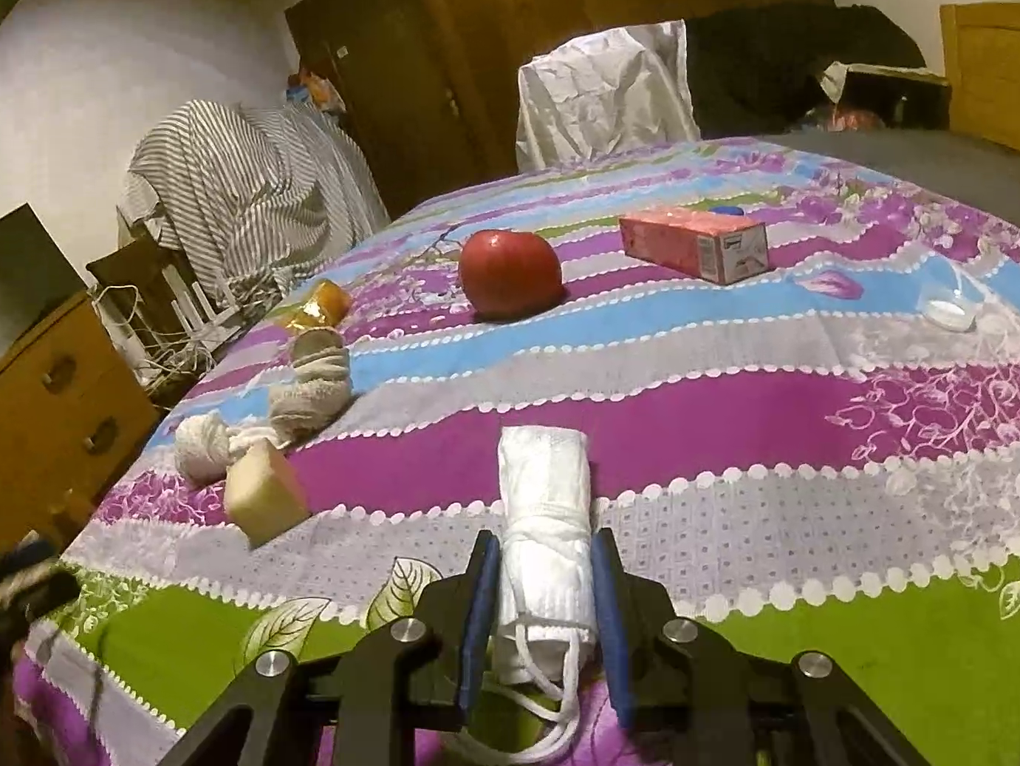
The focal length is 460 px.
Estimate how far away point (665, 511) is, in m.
0.135
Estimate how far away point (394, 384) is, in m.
0.273
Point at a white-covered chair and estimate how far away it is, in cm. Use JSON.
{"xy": [605, 103], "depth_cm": 122.6}
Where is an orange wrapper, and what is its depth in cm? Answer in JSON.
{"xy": [320, 306], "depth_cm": 42.3}
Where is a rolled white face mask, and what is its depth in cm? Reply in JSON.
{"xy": [546, 509], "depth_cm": 12.1}
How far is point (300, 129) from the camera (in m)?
1.506
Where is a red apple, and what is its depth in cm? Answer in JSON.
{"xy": [509, 273], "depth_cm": 30.3}
